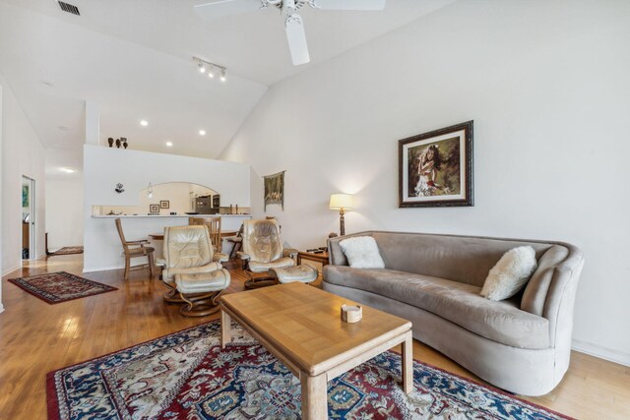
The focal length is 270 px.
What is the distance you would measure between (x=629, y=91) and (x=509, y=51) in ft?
3.25

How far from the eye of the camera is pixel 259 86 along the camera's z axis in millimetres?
6094

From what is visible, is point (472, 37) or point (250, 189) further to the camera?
point (250, 189)

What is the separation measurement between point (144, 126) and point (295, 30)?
601 cm

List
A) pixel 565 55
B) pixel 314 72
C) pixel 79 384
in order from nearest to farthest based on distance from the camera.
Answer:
pixel 79 384, pixel 565 55, pixel 314 72

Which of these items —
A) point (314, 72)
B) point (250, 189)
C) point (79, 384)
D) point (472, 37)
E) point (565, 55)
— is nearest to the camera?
point (79, 384)

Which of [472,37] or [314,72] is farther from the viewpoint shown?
[314,72]

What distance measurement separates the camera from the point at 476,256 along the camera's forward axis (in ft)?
8.20

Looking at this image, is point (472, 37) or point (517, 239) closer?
point (517, 239)

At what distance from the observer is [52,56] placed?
446cm

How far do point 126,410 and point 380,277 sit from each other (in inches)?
83.4

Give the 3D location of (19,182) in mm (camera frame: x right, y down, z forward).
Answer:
(-6100, -568, 5480)

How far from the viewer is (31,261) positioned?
20.7ft

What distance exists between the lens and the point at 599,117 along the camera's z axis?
210 cm

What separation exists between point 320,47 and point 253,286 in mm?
3839

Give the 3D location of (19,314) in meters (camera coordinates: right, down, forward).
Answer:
(-3.27, 1.15, 2.93)

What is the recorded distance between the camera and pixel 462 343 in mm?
1872

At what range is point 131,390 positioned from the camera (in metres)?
1.66

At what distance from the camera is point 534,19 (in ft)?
7.91

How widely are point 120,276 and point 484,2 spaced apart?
21.1ft

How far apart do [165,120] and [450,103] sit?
255 inches

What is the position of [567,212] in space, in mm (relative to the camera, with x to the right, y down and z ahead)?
(2129, 25, 2240)

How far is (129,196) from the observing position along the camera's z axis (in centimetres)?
549
